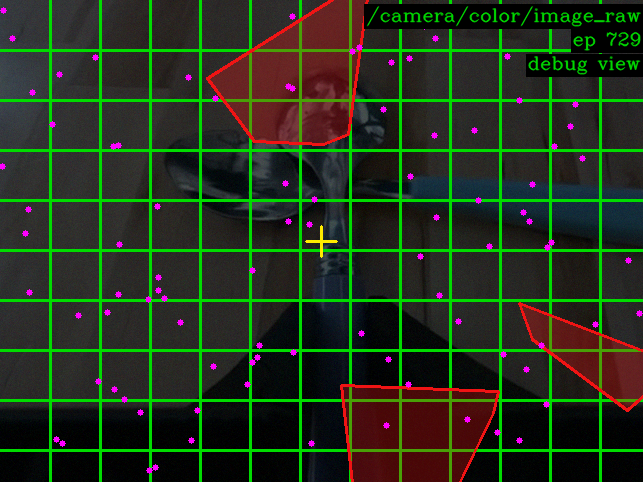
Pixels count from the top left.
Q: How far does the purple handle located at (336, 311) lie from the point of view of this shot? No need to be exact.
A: roughly 0.09 meters
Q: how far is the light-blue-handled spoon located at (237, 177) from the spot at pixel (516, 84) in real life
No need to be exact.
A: roughly 0.08 meters
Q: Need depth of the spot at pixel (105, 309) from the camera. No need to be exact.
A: roughly 0.10 meters
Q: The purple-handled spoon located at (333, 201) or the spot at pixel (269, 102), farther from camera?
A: the spot at pixel (269, 102)
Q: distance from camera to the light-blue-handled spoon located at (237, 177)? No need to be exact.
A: roughly 0.11 meters
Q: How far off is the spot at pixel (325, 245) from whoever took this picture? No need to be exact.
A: roughly 0.10 meters
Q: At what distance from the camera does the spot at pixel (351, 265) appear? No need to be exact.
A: roughly 0.10 meters
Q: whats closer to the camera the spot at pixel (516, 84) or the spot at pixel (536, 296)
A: the spot at pixel (536, 296)
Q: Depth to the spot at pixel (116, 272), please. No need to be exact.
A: roughly 0.10 meters
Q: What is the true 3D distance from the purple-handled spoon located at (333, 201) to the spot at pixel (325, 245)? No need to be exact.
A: roughly 0.01 meters
